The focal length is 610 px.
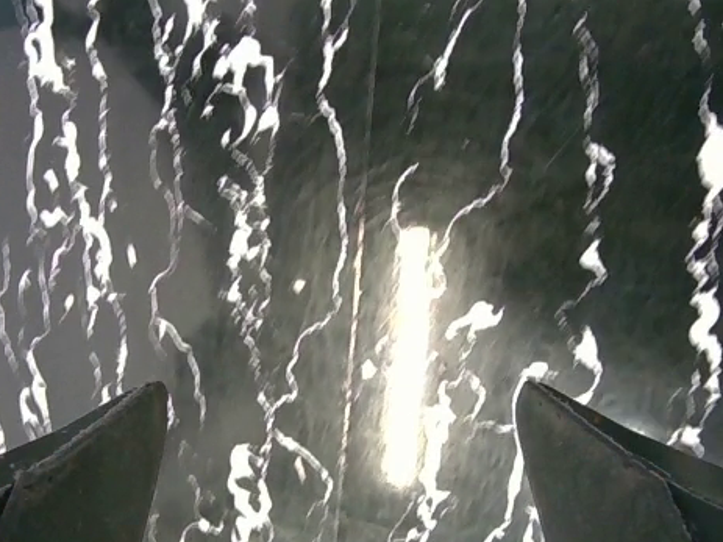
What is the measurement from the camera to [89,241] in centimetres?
33.1

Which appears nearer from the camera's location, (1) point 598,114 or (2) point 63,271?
(1) point 598,114

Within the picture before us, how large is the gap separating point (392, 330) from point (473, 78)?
0.103 meters

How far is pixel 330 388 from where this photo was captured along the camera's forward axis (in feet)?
0.900

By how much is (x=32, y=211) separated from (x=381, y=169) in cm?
21.9

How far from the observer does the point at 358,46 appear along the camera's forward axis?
9.84 inches

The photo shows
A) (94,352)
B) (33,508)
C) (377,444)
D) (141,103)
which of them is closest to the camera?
(33,508)

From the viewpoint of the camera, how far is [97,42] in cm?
31.0

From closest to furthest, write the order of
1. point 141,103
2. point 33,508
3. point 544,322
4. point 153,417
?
point 33,508 < point 153,417 < point 544,322 < point 141,103

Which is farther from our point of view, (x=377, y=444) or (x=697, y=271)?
(x=377, y=444)

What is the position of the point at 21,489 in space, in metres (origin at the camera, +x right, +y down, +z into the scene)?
(-0.047, 0.030, 0.081)

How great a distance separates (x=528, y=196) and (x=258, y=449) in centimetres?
17.6

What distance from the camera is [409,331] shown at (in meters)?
0.254

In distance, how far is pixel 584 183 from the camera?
21.9cm

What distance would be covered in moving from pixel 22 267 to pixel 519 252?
0.949ft

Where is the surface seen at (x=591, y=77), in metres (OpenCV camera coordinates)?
(0.078, -0.066, 0.215)

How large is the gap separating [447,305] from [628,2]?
0.121m

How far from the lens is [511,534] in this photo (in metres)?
0.245

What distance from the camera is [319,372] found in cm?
27.6

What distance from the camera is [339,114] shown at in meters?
0.257

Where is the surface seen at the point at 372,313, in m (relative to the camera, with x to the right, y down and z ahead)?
(0.005, 0.018, 0.261)

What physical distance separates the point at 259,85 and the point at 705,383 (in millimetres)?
211

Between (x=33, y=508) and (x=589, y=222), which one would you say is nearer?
(x=33, y=508)
